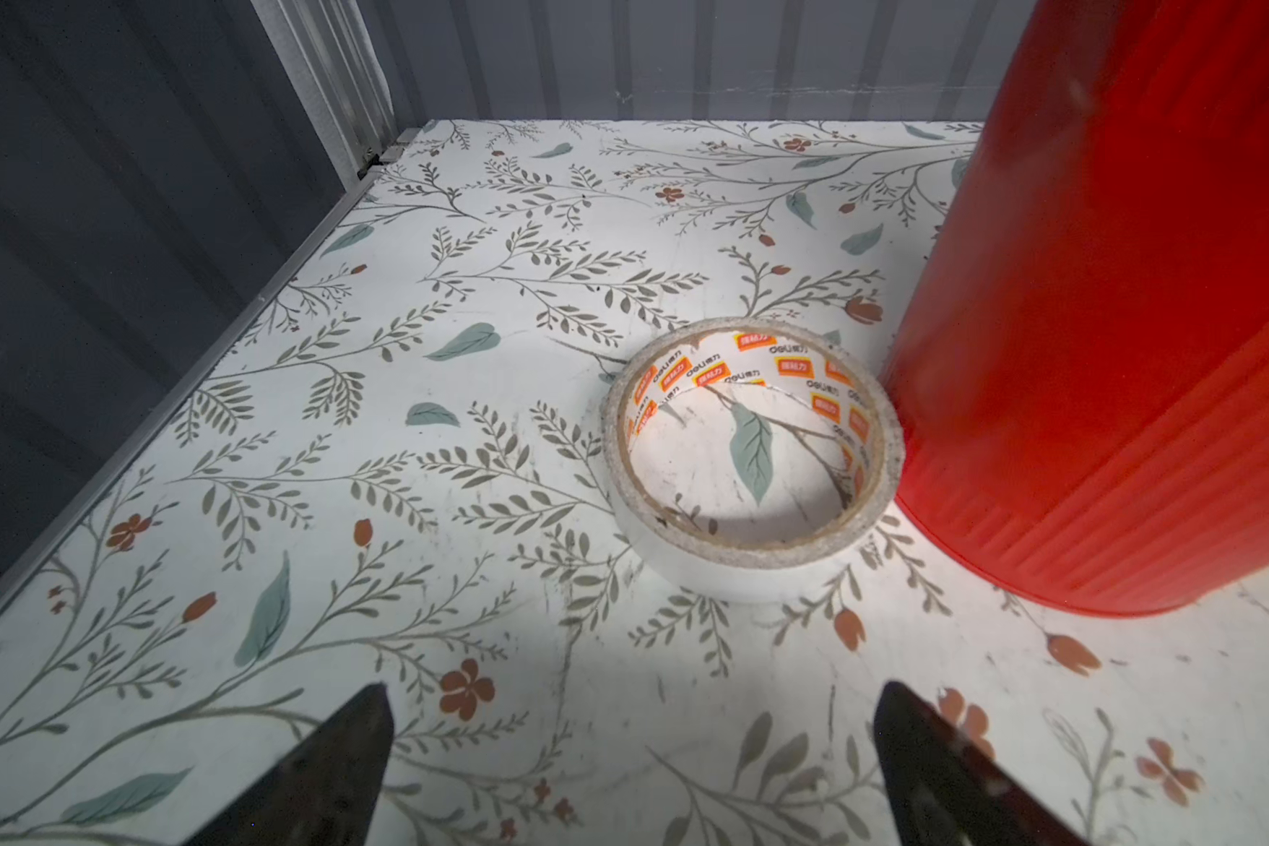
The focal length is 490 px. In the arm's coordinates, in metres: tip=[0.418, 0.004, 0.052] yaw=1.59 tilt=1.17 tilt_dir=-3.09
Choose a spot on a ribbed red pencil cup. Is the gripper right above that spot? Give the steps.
Ribbed red pencil cup: at (1105, 377)
Going straight down, the gripper lands at: (639, 753)
Gap right in the image ≈ 0.095 m
Gap up in the image ≈ 0.045 m
Image right, in the arm's axes = (cos(yaw), sin(yaw)) = (cos(1.59), sin(1.59)) = (-0.019, 1.000)
Image up, in the arm's axes = (-sin(yaw), cos(yaw)) = (-1.000, -0.019)
Move = gap right × image right + gap up × image up = 0.095 × (-0.019, 1.000) + 0.045 × (-1.000, -0.019) = (-0.047, 0.094) m
Target = tip + move = (0.418, 0.004) + (-0.047, 0.094) = (0.371, 0.098) m
Distance to move = √((-0.047)² + 0.094²) = 0.105 m
Lined up (within 0.02 m)? 0.105 ≥ 0.02, so no
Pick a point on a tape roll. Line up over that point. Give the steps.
Tape roll: at (754, 449)
Going straight down, the gripper lands at: (639, 753)
Gap right in the image ≈ 0.044 m
Gap up in the image ≈ 0.086 m
Image right, in the arm's axes = (cos(yaw), sin(yaw)) = (cos(1.59), sin(1.59)) = (-0.019, 1.000)
Image up, in the arm's axes = (-sin(yaw), cos(yaw)) = (-1.000, -0.019)
Move = gap right × image right + gap up × image up = 0.044 × (-0.019, 1.000) + 0.086 × (-1.000, -0.019) = (-0.087, 0.042) m
Target = tip + move = (0.418, 0.004) + (-0.087, 0.042) = (0.331, 0.046) m
Distance to move = √((-0.087)² + 0.042²) = 0.097 m
Already lined up (within 0.02 m)? 0.097 ≥ 0.02, so no
